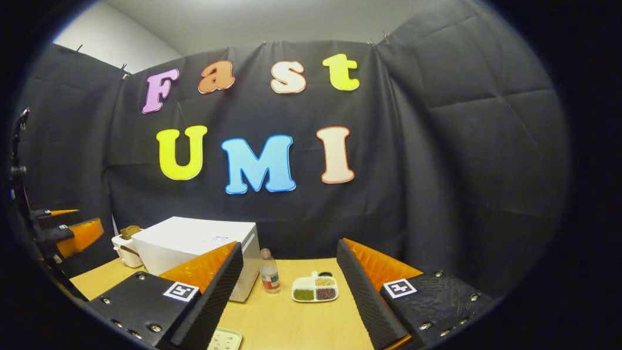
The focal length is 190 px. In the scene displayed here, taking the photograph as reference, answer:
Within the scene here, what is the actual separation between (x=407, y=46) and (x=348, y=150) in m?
0.73

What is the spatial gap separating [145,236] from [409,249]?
1.05m

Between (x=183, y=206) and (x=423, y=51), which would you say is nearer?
(x=423, y=51)

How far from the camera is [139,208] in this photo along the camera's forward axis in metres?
0.72

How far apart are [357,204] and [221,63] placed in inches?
46.44

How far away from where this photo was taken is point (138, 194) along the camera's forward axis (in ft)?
2.37

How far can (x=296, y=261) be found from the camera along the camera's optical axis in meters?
0.76

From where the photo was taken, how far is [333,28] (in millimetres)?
1701

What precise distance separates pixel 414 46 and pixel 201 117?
3.900 feet

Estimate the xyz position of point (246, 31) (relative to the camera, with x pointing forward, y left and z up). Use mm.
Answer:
(1638, 762, 2116)

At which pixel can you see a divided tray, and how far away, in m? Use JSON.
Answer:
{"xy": [315, 289], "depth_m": 0.542}

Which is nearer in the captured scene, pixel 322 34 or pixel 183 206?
pixel 183 206

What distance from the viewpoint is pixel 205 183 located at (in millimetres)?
846

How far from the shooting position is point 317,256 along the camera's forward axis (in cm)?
88.4

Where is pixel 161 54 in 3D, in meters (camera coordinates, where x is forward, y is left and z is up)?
(1.404, 1.996, 1.890)

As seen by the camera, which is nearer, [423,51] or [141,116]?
[423,51]

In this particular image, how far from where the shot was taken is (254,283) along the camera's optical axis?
1.898 ft

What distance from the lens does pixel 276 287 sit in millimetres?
528
